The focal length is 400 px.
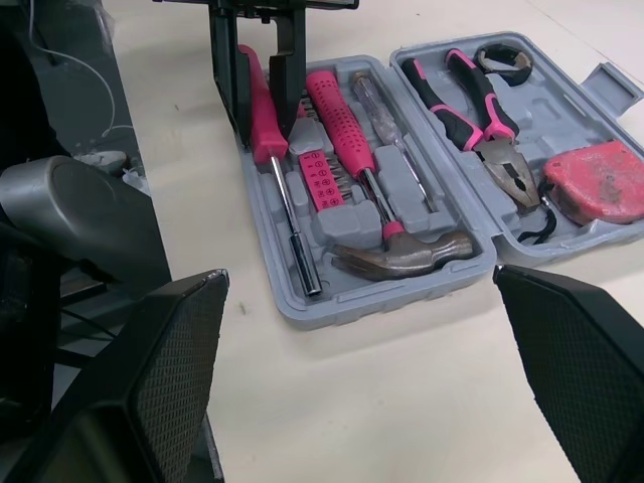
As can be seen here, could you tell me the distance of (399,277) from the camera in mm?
208

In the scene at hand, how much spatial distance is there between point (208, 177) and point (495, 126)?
0.194 meters

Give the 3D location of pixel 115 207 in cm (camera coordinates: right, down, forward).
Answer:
(-19.1, -3.3, 35.8)

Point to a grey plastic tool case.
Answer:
[403, 290]

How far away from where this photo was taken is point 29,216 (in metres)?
0.314

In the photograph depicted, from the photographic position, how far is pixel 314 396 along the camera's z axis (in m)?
0.189

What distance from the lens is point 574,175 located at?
0.238 m

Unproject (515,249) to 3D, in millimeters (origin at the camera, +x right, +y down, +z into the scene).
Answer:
(104, 3, 215)

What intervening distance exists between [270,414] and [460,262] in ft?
0.404

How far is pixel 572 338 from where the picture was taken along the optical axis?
0.234ft

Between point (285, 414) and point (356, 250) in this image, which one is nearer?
point (285, 414)

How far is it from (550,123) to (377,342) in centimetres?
20.3

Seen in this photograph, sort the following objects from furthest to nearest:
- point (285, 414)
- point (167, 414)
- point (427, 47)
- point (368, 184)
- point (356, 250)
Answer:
1. point (427, 47)
2. point (368, 184)
3. point (356, 250)
4. point (285, 414)
5. point (167, 414)

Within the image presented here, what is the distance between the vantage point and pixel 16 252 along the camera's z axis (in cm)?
26.8

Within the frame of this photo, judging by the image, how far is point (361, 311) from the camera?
20.2cm

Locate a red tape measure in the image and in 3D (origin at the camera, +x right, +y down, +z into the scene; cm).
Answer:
(603, 181), at (16.6, -3.7, 23.4)

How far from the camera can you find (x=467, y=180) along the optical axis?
0.797 ft

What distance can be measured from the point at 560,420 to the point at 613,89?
282 mm

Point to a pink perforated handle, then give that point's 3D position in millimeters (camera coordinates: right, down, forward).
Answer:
(342, 115), at (12, -88, 270)

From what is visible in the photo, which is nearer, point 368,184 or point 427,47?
point 368,184
